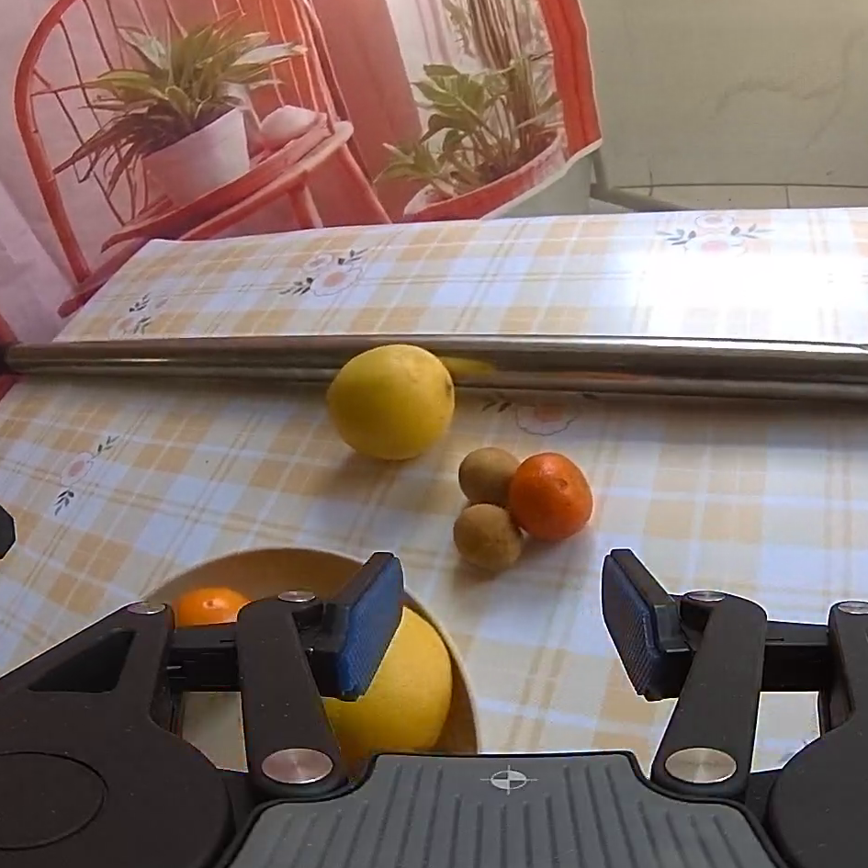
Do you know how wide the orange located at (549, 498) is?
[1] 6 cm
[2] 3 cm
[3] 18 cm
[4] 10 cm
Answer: 2
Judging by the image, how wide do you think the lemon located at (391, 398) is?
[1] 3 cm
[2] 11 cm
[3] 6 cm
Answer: 3
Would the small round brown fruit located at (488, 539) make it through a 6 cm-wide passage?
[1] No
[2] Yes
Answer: 2
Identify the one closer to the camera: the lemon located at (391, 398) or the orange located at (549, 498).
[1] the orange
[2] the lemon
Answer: 1
